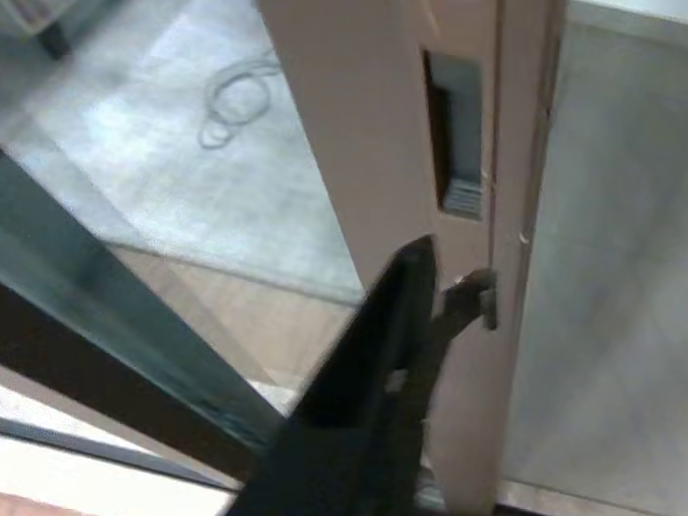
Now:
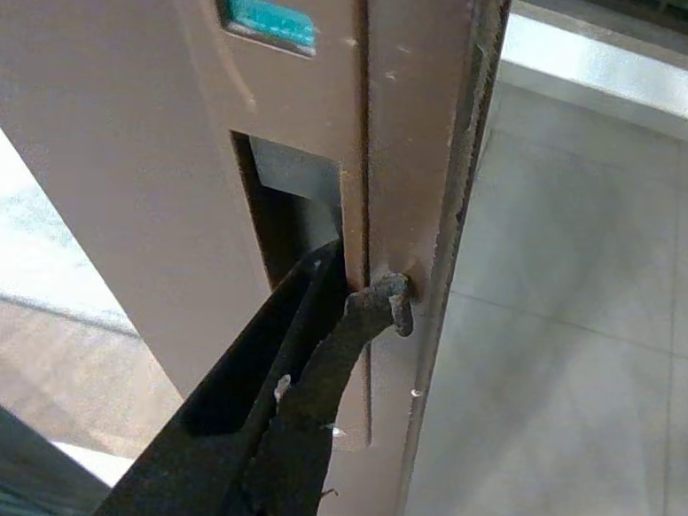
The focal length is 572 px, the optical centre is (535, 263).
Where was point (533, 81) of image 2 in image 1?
[604, 18]
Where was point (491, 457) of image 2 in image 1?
[584, 381]
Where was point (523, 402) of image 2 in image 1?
[611, 330]
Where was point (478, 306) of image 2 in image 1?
[564, 242]
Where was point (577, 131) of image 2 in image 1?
[653, 65]
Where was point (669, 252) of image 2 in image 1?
out of view
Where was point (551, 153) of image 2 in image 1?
[628, 90]
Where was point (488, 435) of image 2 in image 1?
[579, 361]
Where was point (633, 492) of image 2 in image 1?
out of view
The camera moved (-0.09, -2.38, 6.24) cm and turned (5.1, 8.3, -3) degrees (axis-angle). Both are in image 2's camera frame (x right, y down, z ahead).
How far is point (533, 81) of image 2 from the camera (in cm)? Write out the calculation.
In image 1: (604, 18)
Lens distortion: small
With the camera's turn undone = (604, 18) rotated by (-5.1, -8.3, 3) degrees = (531, 80)
Disparity in x = 531 - 533 = -2 px, too small to triangulate
Depth by eye: about 159.6 cm
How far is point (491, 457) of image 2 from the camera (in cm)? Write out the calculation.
In image 1: (584, 381)
Lens distortion: small
With the camera's turn undone = (584, 381) rotated by (-5.1, -8.3, 3) degrees = (493, 435)
Disparity in y = 435 - 457 = -22 px
Pixels from centre = 435 - 263 = 172 px
Depth = (focal length * move down - pixels from centre * move ahead) / disparity = (572 * (-2.38) - 172 * 6.24) / (-22) = (-1361.36 - 1073.28) / (-22) = -2434.64 / (-22) = 110.7 cm
